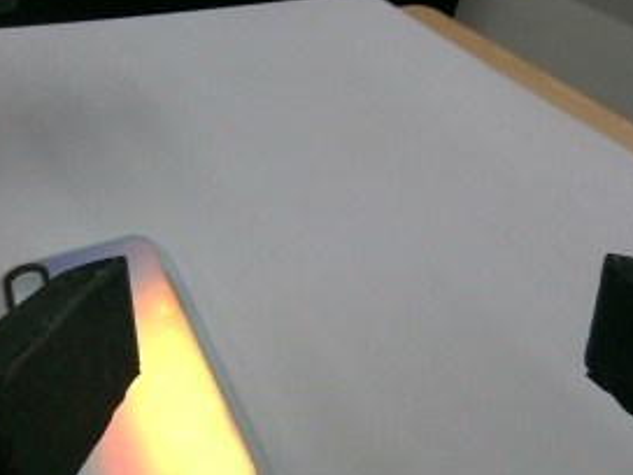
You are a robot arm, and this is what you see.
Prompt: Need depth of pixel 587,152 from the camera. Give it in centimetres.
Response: Pixel 587,152 sits 39.8 cm from the camera.

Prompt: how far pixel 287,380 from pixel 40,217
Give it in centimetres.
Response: The 3D distance between pixel 287,380 and pixel 40,217 comes to 16.3 cm.

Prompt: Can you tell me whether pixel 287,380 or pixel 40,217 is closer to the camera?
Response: In this photo, of pixel 287,380 and pixel 40,217, the one closer to the camera is pixel 287,380.

